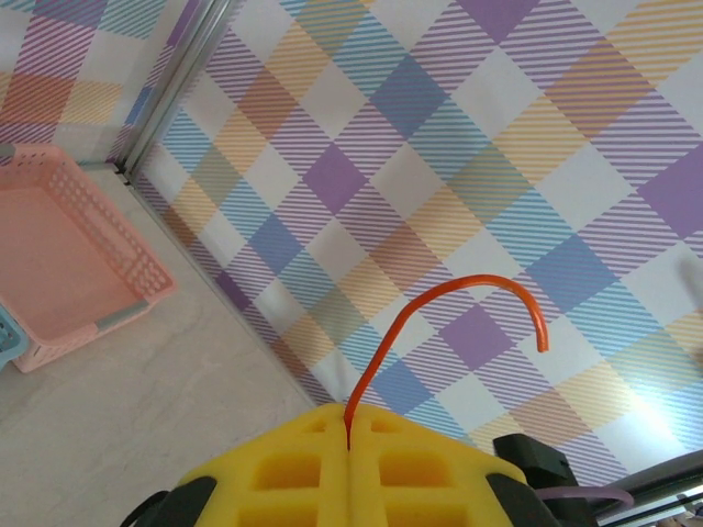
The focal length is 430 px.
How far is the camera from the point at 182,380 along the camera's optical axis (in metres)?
0.64

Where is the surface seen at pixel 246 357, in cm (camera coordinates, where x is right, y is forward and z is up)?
(-17.2, 75.1, -16.1)

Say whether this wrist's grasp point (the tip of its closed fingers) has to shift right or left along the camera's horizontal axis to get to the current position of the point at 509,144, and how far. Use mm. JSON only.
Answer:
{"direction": "right", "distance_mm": 230}

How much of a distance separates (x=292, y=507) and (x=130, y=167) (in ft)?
3.08

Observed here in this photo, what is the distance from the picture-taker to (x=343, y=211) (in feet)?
2.41

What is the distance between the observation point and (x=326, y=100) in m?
0.69

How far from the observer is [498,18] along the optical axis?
0.57m

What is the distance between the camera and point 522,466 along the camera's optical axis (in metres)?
0.32

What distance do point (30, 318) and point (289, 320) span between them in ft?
1.38

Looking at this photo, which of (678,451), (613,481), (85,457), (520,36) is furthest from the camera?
(613,481)

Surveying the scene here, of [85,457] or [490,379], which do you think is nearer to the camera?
[85,457]

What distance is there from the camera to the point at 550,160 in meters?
0.59

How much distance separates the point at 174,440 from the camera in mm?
576

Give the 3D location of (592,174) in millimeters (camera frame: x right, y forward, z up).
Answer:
(332, 574, 122)

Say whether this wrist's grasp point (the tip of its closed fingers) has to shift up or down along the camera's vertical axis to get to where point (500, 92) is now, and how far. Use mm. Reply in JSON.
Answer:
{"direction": "up", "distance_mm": 273}

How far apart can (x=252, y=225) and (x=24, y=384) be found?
433 mm

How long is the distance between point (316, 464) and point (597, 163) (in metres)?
0.63

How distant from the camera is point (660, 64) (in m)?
0.52

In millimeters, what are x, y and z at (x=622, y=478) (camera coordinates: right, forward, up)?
(438, 674, -337)

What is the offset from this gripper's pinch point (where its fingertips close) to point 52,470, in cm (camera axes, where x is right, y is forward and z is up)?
(-32.2, 37.5, -19.0)

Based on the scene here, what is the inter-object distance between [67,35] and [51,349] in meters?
0.42

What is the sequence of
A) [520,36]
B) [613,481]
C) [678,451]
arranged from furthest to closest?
[613,481] > [678,451] > [520,36]

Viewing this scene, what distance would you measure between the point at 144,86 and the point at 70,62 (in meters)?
0.15

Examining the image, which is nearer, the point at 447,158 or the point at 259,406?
the point at 447,158

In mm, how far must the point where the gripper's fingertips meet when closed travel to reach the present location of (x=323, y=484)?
32

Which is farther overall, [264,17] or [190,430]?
[264,17]

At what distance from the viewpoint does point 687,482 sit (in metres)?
0.62
